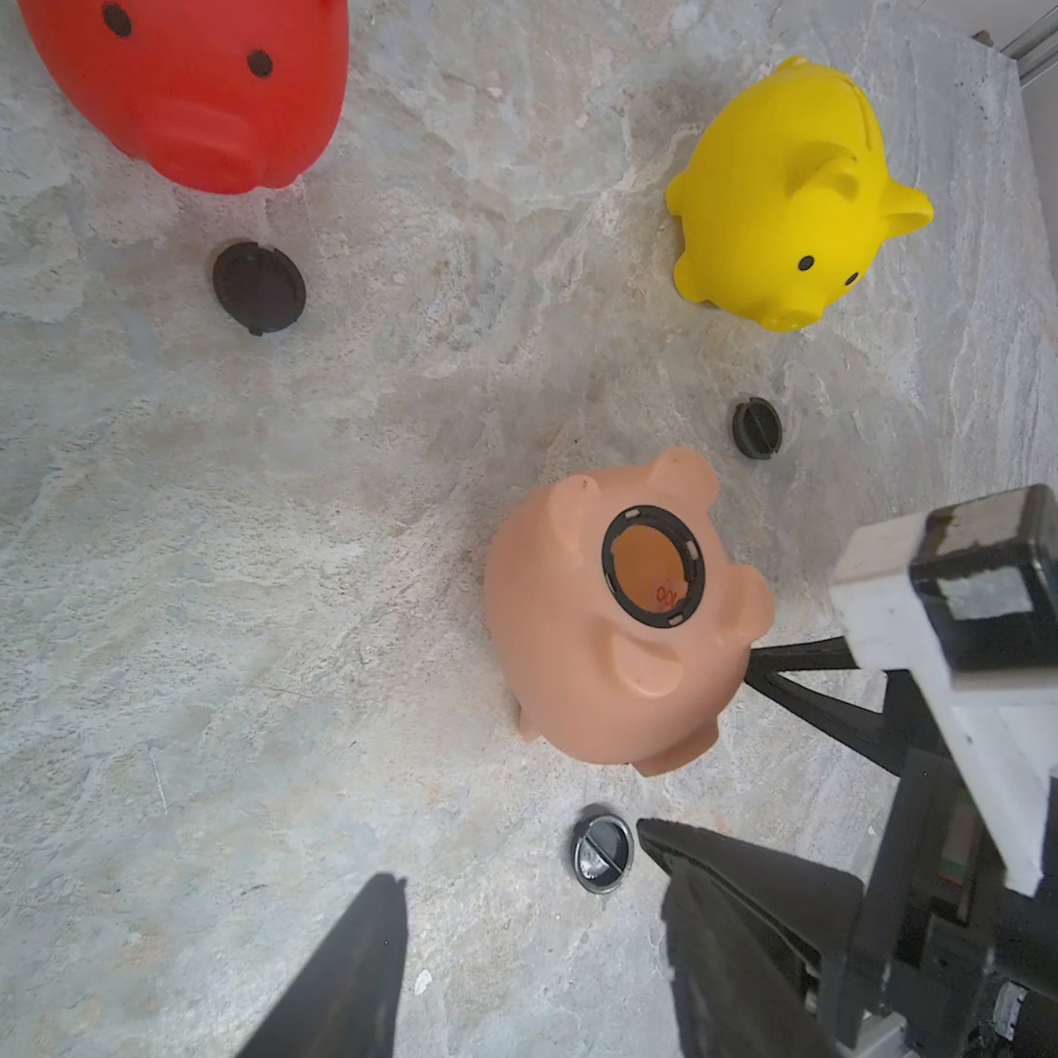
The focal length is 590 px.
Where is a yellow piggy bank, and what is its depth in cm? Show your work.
Position in the image: (787, 200)
Endpoints: (710, 124), (853, 285)
Size in the image = sqrt((853 - 710)^2 + (285 - 124)^2) = 215 px
Real size: about 11.0 cm
Distance from the camera = focal length * real size / size in the image = 590 * 11.0 / 215 = 30.2 cm
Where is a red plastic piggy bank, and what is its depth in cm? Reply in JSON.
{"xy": [211, 82], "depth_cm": 18.5}
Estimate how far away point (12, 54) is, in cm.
21.8
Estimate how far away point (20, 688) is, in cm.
20.2
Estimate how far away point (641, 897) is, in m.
0.302
